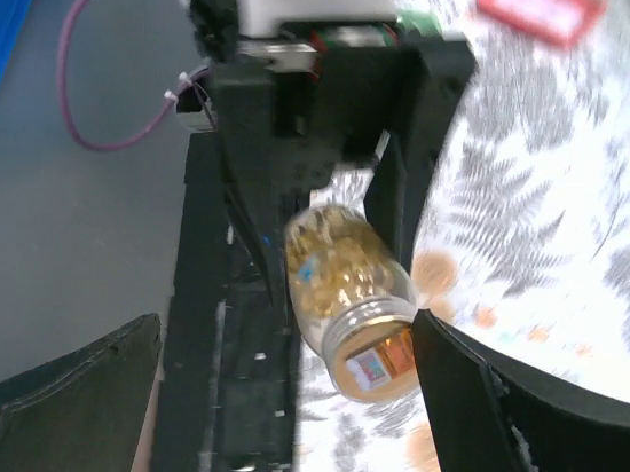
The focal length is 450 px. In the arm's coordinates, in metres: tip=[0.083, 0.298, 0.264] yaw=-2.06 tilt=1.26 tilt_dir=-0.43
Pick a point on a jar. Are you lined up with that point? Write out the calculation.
Jar: at (353, 295)
Where the gripper would land, going straight down: (303, 344)
Offset right in the picture ≈ 0.022 m
Offset up in the picture ≈ 0.016 m
Picture right, in the arm's axes = (cos(yaw), sin(yaw)) = (cos(-2.06), sin(-2.06)) = (-0.470, -0.883)
Picture up, in the arm's axes = (-sin(yaw), cos(yaw)) = (0.883, -0.470)
Move = offset right × picture right + offset up × picture up = 0.022 × (-0.470, -0.883) + 0.016 × (0.883, -0.470) = (0.004, -0.027) m
New position = tip + move = (0.083, 0.298) + (0.004, -0.027) = (0.087, 0.271) m
Length of the move = √(0.004² + (-0.027)²) = 0.027 m
Lined up (within 0.02 m)? 0.027 ≥ 0.02, so no
